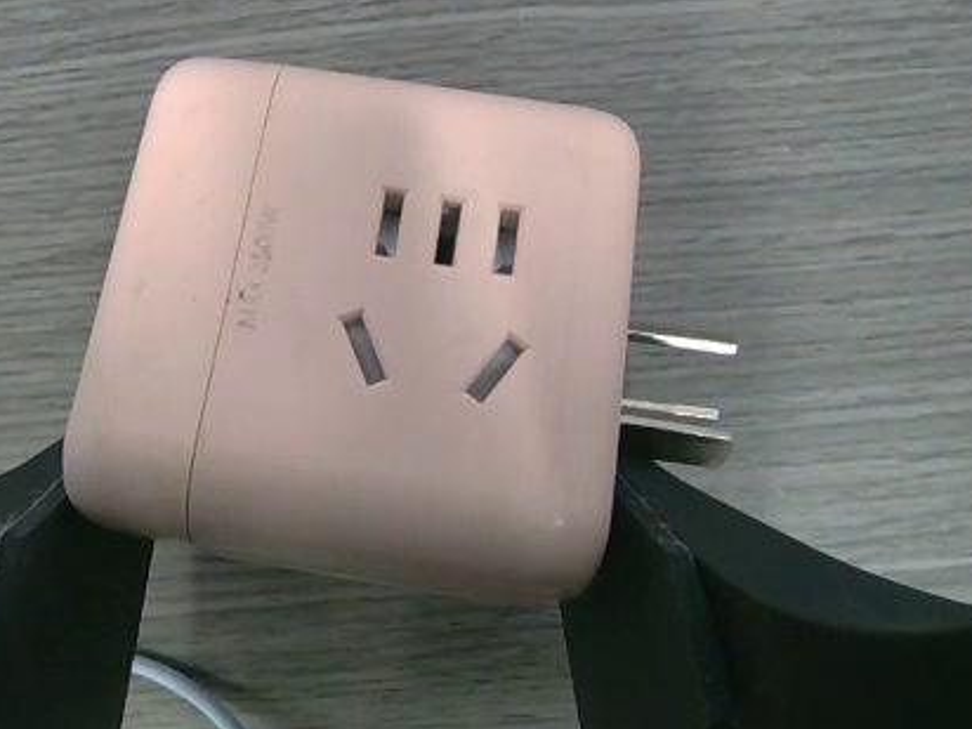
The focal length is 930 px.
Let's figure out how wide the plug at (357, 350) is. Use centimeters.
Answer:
~6 cm
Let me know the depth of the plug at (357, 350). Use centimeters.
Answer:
~10 cm
